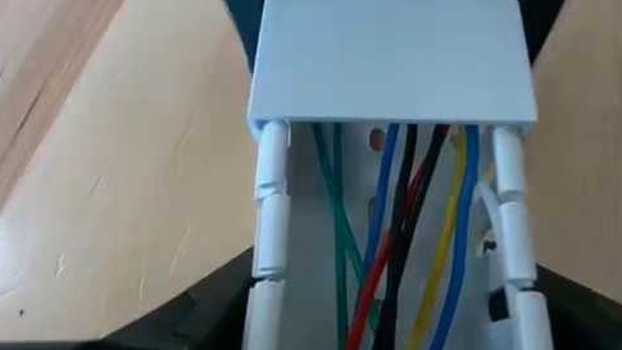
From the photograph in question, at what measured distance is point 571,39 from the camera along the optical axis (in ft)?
0.55

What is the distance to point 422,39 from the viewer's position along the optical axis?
0.10 m

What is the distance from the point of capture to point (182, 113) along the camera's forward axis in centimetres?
17.4

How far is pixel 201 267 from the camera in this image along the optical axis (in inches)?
5.84

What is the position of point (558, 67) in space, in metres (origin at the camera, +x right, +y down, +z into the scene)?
(0.100, -0.044, 0.162)

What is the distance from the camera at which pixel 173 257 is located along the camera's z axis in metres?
0.15

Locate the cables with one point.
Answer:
(391, 245)

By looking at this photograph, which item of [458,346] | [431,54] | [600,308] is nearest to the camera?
[600,308]

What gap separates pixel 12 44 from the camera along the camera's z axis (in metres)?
0.20

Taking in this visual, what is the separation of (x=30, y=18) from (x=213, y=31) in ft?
0.29

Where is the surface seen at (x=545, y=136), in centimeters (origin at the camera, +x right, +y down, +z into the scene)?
(8.9, -1.5, 15.2)

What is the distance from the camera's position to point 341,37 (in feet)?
0.32

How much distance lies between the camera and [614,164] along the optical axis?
0.14 m

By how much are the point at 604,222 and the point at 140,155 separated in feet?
0.57

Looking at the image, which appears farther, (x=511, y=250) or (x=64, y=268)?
(x=64, y=268)

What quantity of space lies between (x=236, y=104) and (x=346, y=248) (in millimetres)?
78

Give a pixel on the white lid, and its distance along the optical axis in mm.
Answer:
(391, 39), 96 mm

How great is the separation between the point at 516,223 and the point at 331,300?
6.9cm

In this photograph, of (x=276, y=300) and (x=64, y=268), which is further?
(x=64, y=268)
